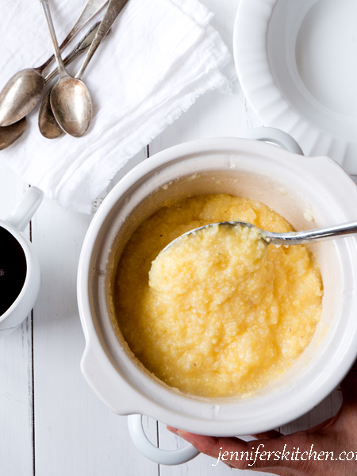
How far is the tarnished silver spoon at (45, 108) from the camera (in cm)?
67.7
